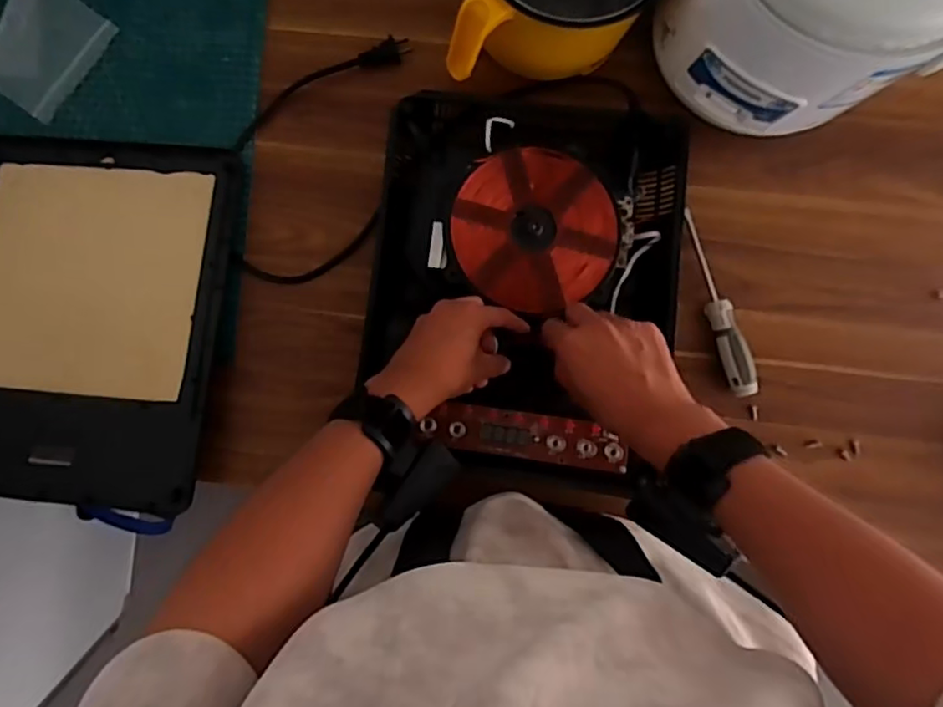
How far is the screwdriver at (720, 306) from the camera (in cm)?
58.6
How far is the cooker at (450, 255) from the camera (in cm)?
58.2
